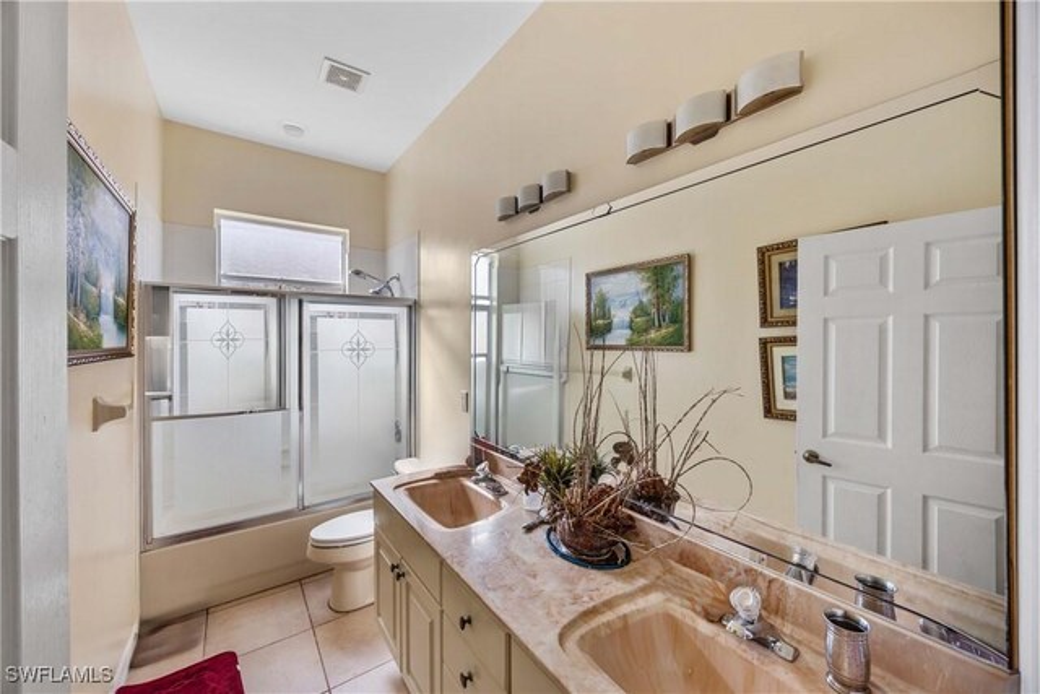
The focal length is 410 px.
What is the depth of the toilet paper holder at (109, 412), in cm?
139.2
